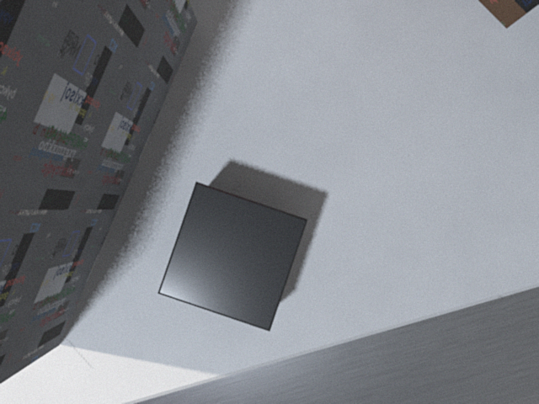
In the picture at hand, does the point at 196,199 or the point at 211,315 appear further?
the point at 211,315

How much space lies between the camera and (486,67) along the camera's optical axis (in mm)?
271

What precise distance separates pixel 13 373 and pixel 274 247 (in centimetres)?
10.7

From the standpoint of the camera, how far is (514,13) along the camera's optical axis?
10.07 inches

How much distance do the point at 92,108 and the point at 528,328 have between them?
881 mm

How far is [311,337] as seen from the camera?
27.0 cm

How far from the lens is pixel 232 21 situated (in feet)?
0.889

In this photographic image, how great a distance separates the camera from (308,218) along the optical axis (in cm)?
27.0

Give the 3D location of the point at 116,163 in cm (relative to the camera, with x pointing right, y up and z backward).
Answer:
(-6.1, 1.5, -23.7)

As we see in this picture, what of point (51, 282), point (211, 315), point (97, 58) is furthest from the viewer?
point (211, 315)

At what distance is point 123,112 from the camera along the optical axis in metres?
0.217

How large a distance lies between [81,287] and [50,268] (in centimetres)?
5.5

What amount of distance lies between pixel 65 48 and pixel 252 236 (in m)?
0.102

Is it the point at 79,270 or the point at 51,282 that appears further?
the point at 79,270

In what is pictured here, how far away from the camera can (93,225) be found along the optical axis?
0.788 feet

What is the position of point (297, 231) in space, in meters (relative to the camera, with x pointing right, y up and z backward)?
(0.011, -0.011, -0.225)

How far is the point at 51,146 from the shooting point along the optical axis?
0.166 metres
